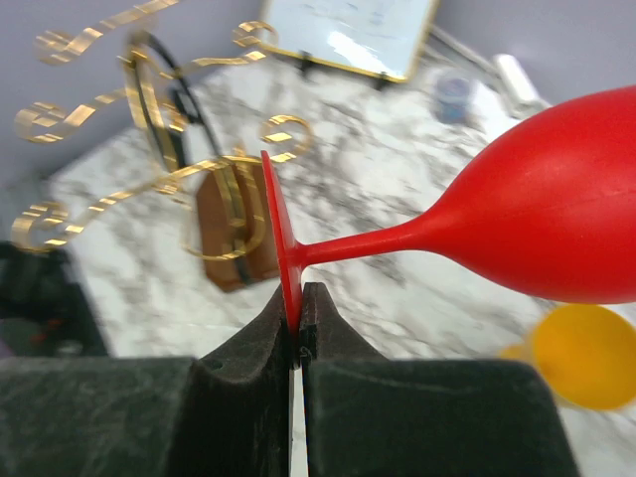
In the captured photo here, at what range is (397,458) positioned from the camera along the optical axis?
0.030 m

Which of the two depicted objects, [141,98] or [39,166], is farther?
[39,166]

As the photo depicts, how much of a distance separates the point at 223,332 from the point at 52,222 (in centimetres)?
37.6

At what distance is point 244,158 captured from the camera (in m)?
0.634

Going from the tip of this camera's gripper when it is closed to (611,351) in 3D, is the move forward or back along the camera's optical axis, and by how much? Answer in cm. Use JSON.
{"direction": "forward", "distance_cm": 15.3}

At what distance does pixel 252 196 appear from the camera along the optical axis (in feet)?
1.958

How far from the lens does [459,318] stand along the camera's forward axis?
19.16 inches

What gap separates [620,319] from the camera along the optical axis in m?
0.307

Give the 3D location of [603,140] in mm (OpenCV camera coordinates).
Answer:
(84, -30, 115)

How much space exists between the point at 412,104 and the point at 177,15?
0.437 meters

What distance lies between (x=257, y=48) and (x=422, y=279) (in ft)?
1.818

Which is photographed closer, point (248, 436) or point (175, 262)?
point (248, 436)

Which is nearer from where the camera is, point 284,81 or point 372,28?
point 372,28

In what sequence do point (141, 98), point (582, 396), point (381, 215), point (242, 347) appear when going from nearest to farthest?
point (242, 347) → point (582, 396) → point (141, 98) → point (381, 215)

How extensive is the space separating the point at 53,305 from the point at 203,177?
0.288 metres

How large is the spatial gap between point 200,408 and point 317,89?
0.715 meters

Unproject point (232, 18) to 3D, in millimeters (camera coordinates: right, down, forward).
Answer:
(-167, -421, 736)

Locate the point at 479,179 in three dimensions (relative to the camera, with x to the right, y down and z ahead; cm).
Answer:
(5.4, -2.1, 13.2)

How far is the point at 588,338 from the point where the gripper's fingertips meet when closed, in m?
0.280

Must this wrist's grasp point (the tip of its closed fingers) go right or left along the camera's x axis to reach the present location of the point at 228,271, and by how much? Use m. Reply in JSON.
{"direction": "left", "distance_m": 0.123}

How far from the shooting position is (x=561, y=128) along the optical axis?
0.399 feet

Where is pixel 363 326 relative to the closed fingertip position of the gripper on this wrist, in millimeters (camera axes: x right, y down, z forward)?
(63, 93, 354)

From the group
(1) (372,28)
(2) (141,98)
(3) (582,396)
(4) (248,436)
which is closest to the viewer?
(4) (248,436)

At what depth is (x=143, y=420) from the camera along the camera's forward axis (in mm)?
31

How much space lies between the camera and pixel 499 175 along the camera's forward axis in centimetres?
12.7

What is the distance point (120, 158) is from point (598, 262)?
75.6 cm

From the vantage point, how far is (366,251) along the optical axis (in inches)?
5.40
